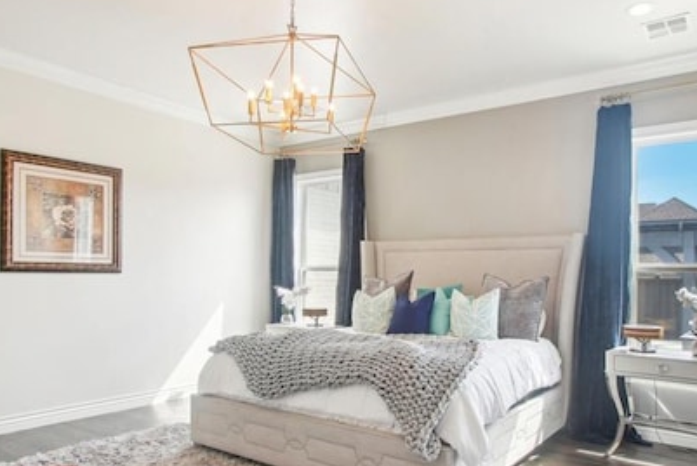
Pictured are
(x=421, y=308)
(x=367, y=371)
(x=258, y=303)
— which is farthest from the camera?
(x=258, y=303)

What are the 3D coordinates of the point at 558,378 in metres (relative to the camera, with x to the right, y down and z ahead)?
(1.53, 1.06, 3.71)

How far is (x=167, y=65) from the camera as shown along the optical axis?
4377mm

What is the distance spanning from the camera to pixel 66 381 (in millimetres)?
4433

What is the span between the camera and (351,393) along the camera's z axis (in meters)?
2.83

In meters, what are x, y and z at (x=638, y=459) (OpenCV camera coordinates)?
(1.89, 1.48, 3.23)

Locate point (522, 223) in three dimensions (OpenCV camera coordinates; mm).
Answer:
(1472, -73, 4434)

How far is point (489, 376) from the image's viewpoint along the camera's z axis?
9.15 ft

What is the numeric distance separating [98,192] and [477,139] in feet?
10.7

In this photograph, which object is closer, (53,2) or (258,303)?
(53,2)

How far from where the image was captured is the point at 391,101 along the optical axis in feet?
16.5

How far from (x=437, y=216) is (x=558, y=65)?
5.39 feet

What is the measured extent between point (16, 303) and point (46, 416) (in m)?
0.90

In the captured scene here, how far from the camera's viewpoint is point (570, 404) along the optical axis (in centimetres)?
383

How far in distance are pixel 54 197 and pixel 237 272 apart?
75.5 inches

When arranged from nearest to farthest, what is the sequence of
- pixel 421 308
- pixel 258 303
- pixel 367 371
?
1. pixel 367 371
2. pixel 421 308
3. pixel 258 303

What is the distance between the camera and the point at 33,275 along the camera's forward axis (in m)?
4.32

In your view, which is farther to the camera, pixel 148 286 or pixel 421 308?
pixel 148 286

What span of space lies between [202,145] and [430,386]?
12.8 feet

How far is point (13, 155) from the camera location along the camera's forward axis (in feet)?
13.9

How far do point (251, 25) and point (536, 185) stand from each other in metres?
2.47

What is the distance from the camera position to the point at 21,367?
165 inches

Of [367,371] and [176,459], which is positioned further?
[176,459]
